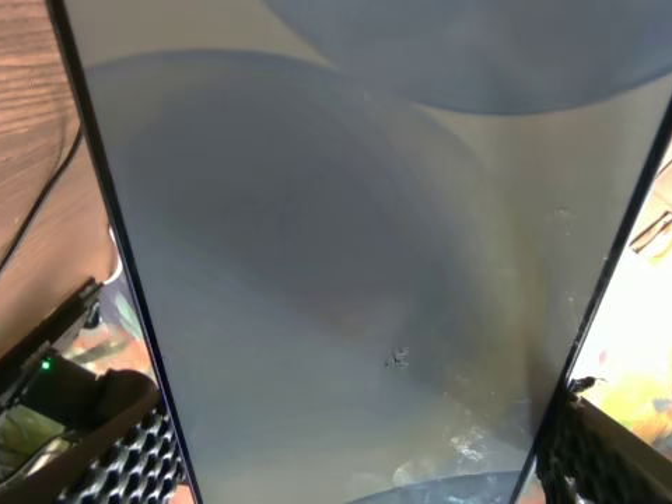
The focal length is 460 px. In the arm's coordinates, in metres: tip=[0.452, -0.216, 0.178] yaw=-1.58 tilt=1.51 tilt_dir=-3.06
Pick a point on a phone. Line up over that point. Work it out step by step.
Phone: at (377, 158)
Spot straight below the gripper: (338, 413)
Offset right in the image ≈ 0.049 m
Offset up in the image ≈ 0.013 m
Image right, in the arm's axes = (cos(yaw), sin(yaw)) = (cos(-1.58), sin(-1.58)) = (-0.009, -1.000)
Image up, in the arm's axes = (-sin(yaw), cos(yaw)) = (1.000, -0.009)
Move = offset right × image right + offset up × image up = 0.049 × (-0.009, -1.000) + 0.013 × (1.000, -0.009) = (0.013, -0.049) m
New position = tip + move = (0.452, -0.216) + (0.013, -0.049) = (0.465, -0.265) m
Distance to move = √(0.013² + (-0.049)²) = 0.051 m
Lined up already (within 0.02 m)? 0.051 ≥ 0.02, so no
